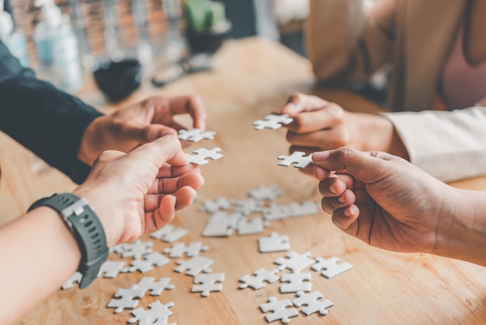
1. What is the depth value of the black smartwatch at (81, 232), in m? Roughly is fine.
0.54 m
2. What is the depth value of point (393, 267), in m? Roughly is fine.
0.63 m
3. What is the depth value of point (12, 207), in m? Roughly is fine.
0.74 m
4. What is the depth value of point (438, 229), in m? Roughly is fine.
0.60 m
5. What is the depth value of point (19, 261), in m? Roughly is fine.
0.52 m
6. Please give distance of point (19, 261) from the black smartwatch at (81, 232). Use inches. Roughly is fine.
2 in
